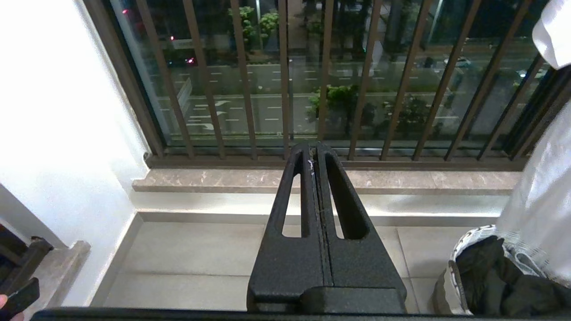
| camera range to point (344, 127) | 1.048 m |
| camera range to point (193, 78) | 0.944 m |
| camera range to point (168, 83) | 0.959 m |
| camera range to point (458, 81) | 0.905 m |
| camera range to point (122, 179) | 1.129 m |
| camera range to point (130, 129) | 1.040 m |
